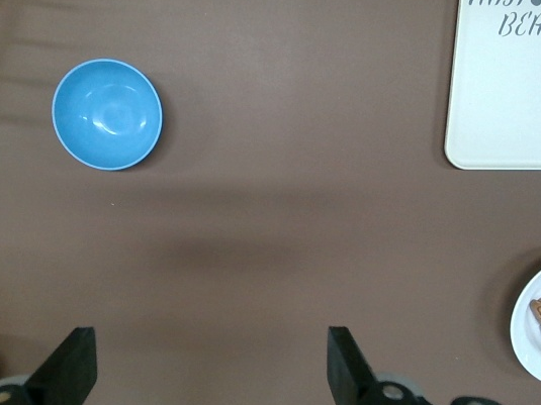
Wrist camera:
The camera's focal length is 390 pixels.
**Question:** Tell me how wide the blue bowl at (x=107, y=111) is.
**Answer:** 13.4 cm

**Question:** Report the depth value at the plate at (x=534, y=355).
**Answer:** 58.6 cm

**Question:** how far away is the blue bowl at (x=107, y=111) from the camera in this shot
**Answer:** 51.4 cm

